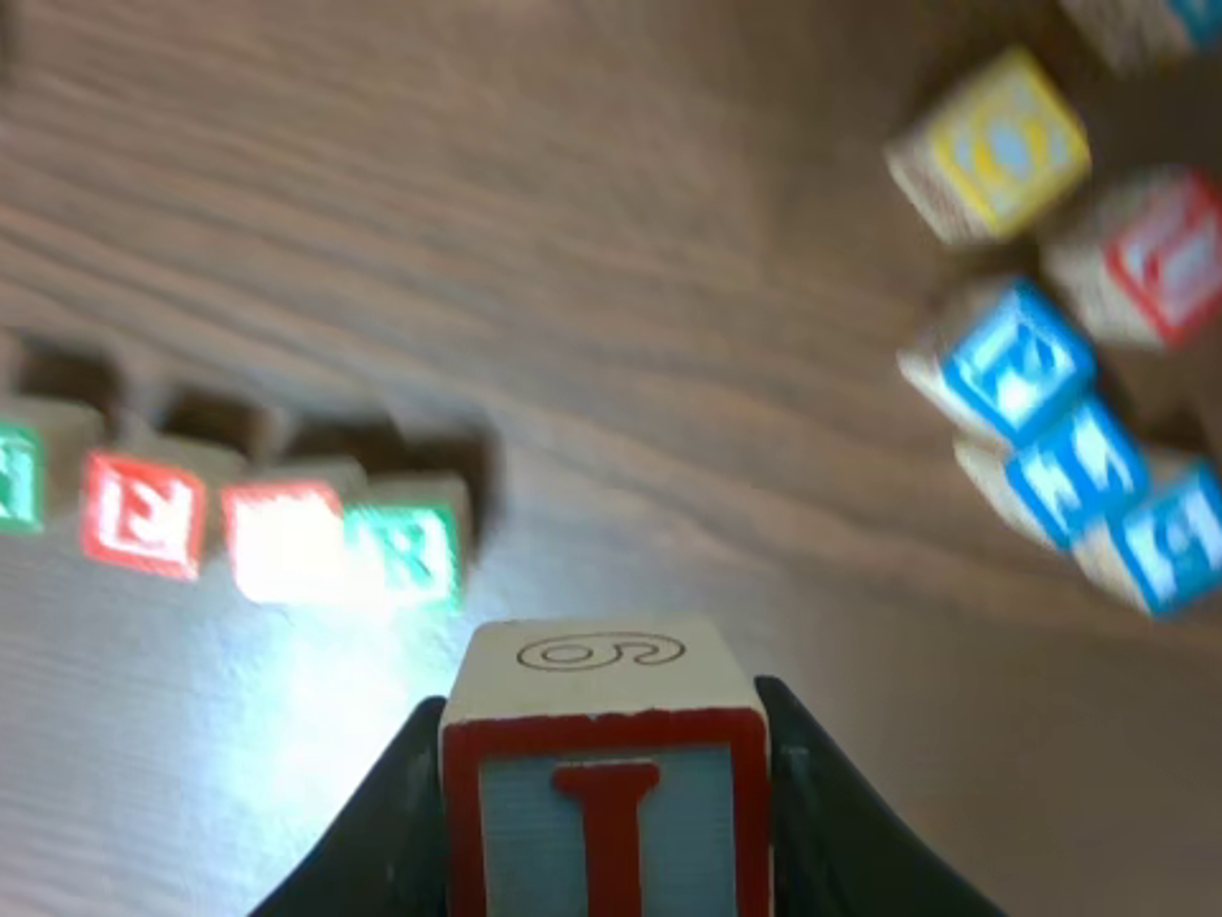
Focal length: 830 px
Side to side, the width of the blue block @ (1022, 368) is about 3.2 cm.
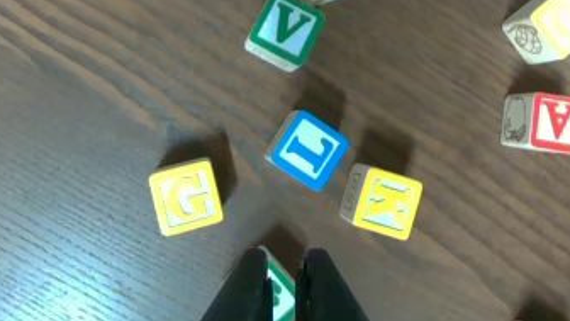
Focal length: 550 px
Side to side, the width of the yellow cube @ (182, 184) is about 2.9 cm.
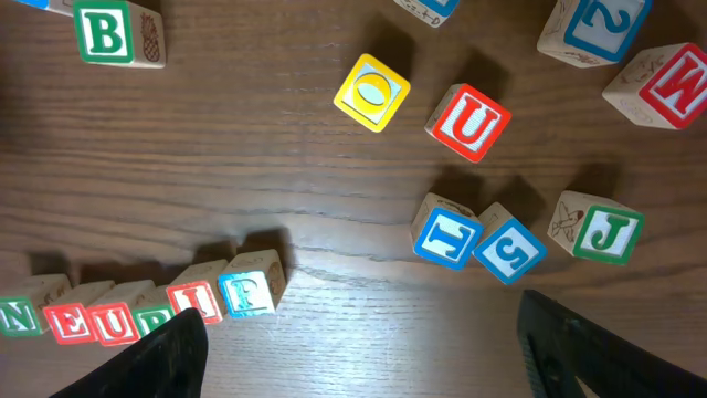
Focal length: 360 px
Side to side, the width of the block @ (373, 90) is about 3.0 cm.
